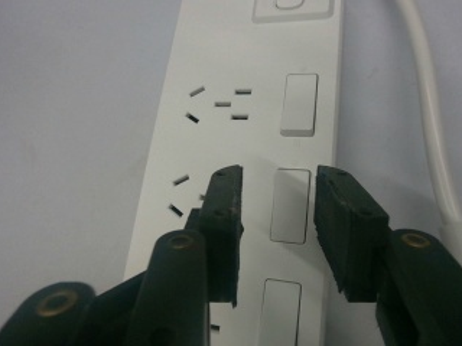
Given a 0.024 meters finger opening, is the switch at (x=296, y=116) too wide?
[a] Yes
[b] No

[b] No

The power strip at (x=247, y=111) needs to end up where the switch at (x=296, y=116) is; how far left/right, up/down and forward/back should it go by the camera's axes?
[a] 0.021 meters to the right, 0.003 meters down, 0.008 meters back
[b] 0.021 meters to the left, 0.003 meters down, 0.008 meters back

[a] 0.021 meters to the right, 0.003 meters down, 0.008 meters back

